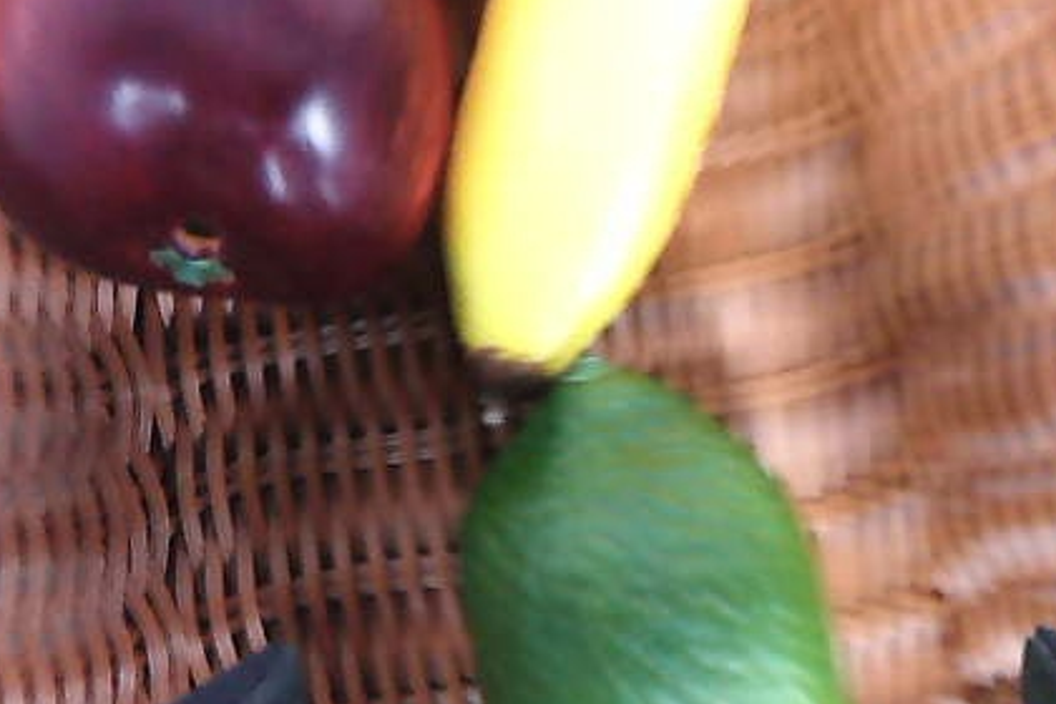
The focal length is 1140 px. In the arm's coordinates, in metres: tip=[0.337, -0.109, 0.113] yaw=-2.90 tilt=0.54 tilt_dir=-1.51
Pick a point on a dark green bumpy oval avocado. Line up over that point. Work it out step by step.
Dark green bumpy oval avocado: at (665, 670)
Spot straight below the gripper: (656, 656)
Offset right in the image ≈ 0.002 m
Offset up in the image ≈ -0.001 m
Image right, in the arm's axes = (cos(yaw), sin(yaw)) = (cos(-2.90), sin(-2.90)) = (-0.971, -0.239)
Image up, in the arm's axes = (-sin(yaw), cos(yaw)) = (0.239, -0.971)
Move = offset right × image right + offset up × image up = 0.002 × (-0.971, -0.239) + (-0.001) × (0.239, -0.971) = (-0.002, 0.000) m
Target = tip + move = (0.337, -0.109) + (-0.002, 0.000) = (0.335, -0.109) m
Length of the move = √((-0.002)² + 0.000²) = 0.002 m
Lined up already (within 0.02 m)? 0.002 < 0.02, so yes
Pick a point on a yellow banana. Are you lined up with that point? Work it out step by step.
Yellow banana: at (602, 66)
Spot straight below the gripper: (656, 656)
Offset right in the image ≈ -0.006 m
Offset up in the image ≈ 0.085 m
Image right, in the arm's axes = (cos(yaw), sin(yaw)) = (cos(-2.90), sin(-2.90)) = (-0.971, -0.239)
Image up, in the arm's axes = (-sin(yaw), cos(yaw)) = (0.239, -0.971)
Move = offset right × image right + offset up × image up = -0.006 × (-0.971, -0.239) + 0.085 × (0.239, -0.971) = (0.026, -0.081) m
Target = tip + move = (0.337, -0.109) + (0.026, -0.081) = (0.363, -0.190) m
Length of the move = √(0.026² + (-0.081)²) = 0.085 m
Lined up (within 0.02 m)? 0.085 ≥ 0.02, so no
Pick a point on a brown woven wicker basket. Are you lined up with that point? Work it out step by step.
Brown woven wicker basket: at (976, 295)
Spot straight below the gripper: (656, 656)
Offset right in the image ≈ 0.057 m
Offset up in the image ≈ 0.057 m
Image right, in the arm's axes = (cos(yaw), sin(yaw)) = (cos(-2.90), sin(-2.90)) = (-0.971, -0.239)
Image up, in the arm's axes = (-sin(yaw), cos(yaw)) = (0.239, -0.971)
Move = offset right × image right + offset up × image up = 0.057 × (-0.971, -0.239) + 0.057 × (0.239, -0.971) = (-0.042, -0.069) m
Target = tip + move = (0.337, -0.109) + (-0.042, -0.069) = (0.295, -0.178) m
Length of the move = √((-0.042)² + (-0.069)²) = 0.081 m
Lined up (within 0.02 m)? 0.081 ≥ 0.02, so no
